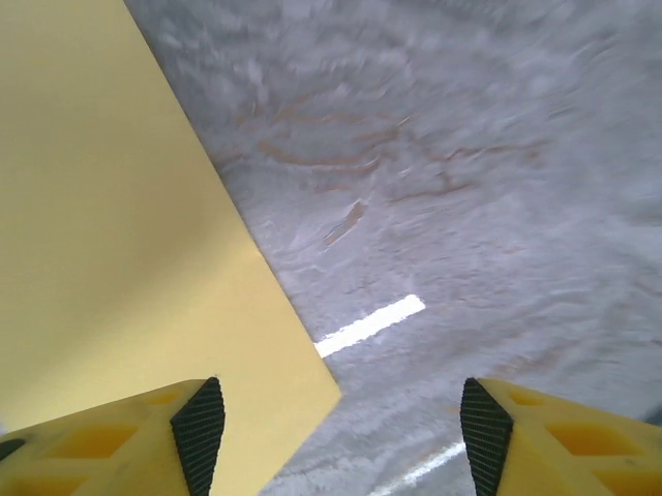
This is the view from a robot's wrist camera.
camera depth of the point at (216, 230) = 0.164 m
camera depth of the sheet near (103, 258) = 0.153 m
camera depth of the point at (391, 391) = 0.199 m
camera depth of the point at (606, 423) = 0.068 m
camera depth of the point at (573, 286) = 0.223 m
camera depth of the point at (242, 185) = 0.164 m
